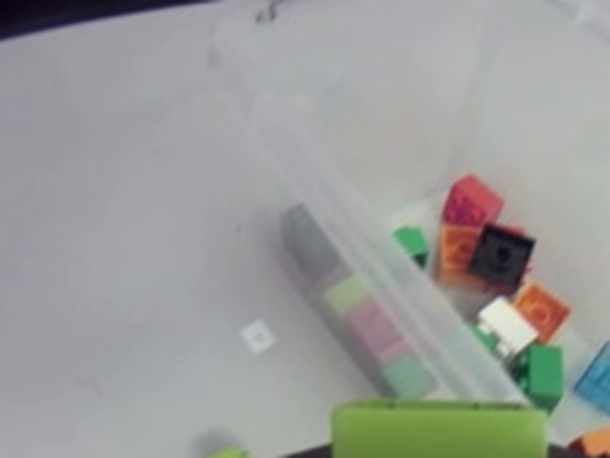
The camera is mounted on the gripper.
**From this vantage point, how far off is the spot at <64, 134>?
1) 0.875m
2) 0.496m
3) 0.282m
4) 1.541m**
2

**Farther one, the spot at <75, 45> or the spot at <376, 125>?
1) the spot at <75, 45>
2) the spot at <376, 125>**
1

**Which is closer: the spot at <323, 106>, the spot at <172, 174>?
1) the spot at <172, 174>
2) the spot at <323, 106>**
2

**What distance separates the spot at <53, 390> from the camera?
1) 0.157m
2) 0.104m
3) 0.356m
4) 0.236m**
3

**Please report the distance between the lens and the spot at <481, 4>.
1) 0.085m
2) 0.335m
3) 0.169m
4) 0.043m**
2

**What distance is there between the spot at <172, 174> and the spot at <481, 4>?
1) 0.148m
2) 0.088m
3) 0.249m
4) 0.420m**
3

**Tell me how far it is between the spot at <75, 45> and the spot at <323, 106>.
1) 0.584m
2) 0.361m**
2

